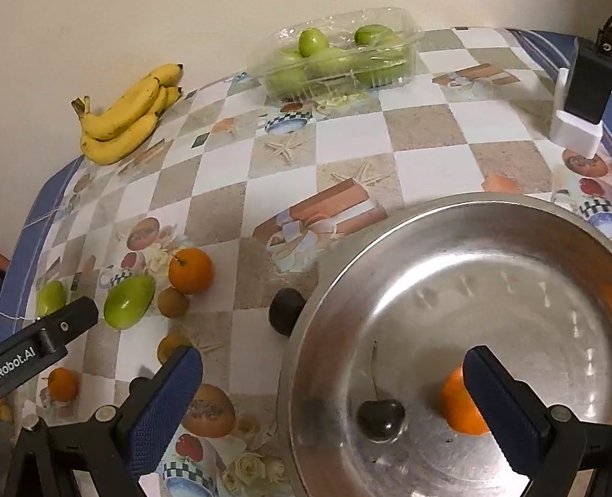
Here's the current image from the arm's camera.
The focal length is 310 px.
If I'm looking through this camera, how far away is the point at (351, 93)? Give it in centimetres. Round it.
30 cm.

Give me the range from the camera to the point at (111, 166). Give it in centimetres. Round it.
43 cm.

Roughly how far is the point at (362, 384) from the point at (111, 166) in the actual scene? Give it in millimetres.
496 mm.

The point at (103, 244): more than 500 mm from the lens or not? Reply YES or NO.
NO.

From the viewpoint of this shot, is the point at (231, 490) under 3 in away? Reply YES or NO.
NO.

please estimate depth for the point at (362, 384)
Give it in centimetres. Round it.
17 cm.

